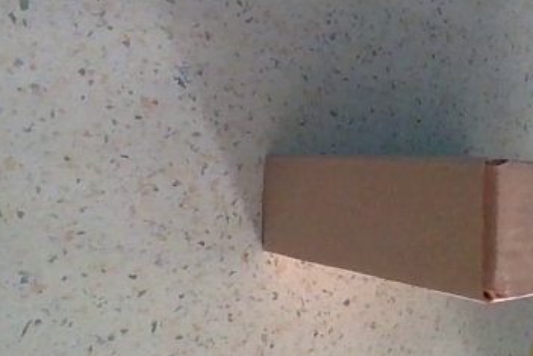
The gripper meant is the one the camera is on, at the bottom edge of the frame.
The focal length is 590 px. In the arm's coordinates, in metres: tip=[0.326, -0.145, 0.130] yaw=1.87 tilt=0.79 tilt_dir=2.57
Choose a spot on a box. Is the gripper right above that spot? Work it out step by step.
Box: pixel (426, 221)
Spot straight below the gripper: (9, 237)
Error right in the image ≈ 0.103 m
Error up in the image ≈ 0.006 m
Image right, in the arm's axes = (cos(yaw), sin(yaw)) = (cos(1.87), sin(1.87)) = (-0.295, 0.956)
Image up, in the arm's axes = (-sin(yaw), cos(yaw)) = (-0.956, -0.295)
Move = error right × image right + error up × image up = 0.103 × (-0.295, 0.956) + 0.006 × (-0.956, -0.295) = (-0.036, 0.097) m
New position = tip + move = (0.326, -0.145) + (-0.036, 0.097) = (0.290, -0.048) m
Distance to move = √((-0.036)² + 0.097²) = 0.103 m
Lined up (within 0.02 m)? 0.103 ≥ 0.02, so no
